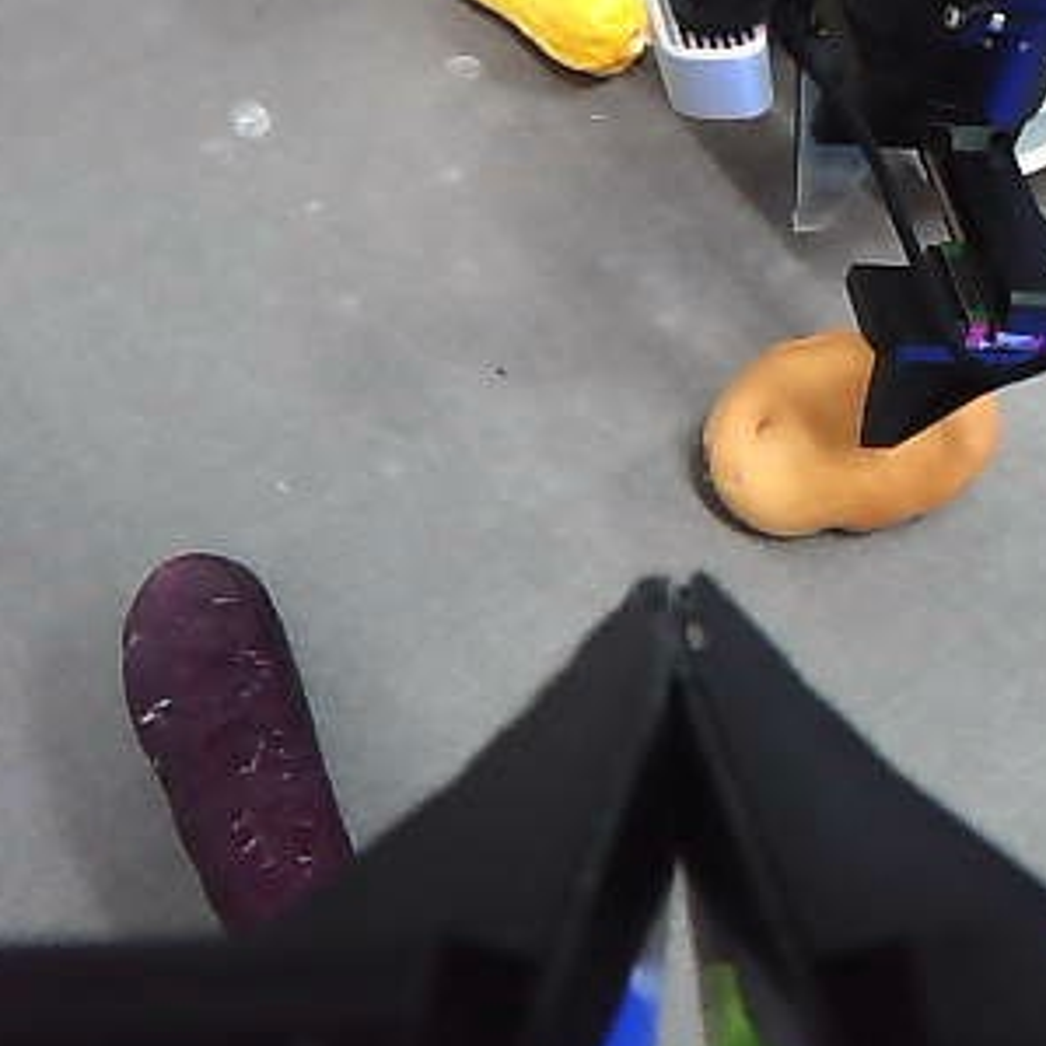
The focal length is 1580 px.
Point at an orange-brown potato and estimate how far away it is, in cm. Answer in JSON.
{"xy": [792, 470], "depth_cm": 48.7}
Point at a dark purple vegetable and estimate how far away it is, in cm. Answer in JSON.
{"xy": [215, 697], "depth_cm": 42.6}
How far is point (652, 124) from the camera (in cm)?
64.5
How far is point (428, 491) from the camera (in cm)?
52.2
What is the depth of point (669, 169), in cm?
62.8
